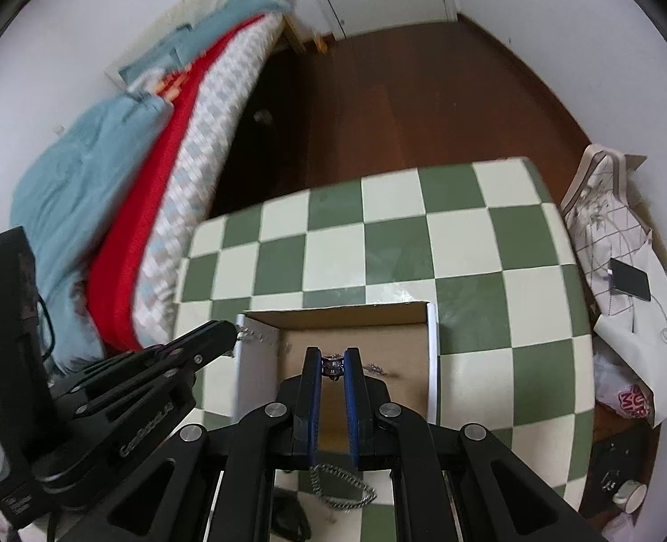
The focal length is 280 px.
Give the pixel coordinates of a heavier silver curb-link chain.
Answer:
(344, 487)

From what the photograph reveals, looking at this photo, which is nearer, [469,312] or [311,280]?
[469,312]

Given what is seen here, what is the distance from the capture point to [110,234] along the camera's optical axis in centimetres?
49.3

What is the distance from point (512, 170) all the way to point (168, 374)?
0.394m

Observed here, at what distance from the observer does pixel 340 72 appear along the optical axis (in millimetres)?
1256

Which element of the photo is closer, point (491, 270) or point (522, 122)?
point (491, 270)

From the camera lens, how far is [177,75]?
107.7 cm

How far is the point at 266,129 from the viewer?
1238 mm

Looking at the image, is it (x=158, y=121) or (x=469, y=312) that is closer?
(x=469, y=312)

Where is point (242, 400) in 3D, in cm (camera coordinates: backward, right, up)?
(-23.2, -8.7, -12.2)

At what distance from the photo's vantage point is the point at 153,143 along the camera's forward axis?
586 millimetres

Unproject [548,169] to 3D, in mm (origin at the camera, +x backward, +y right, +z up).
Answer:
(-685, 735, 360)

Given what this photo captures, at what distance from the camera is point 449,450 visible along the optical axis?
0.060 meters

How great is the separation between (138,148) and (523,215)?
32.79 inches

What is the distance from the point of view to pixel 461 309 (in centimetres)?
25.2

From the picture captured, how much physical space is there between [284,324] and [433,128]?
3.118ft

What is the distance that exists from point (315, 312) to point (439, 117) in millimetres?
1021

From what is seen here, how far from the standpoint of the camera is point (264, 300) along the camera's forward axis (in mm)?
336
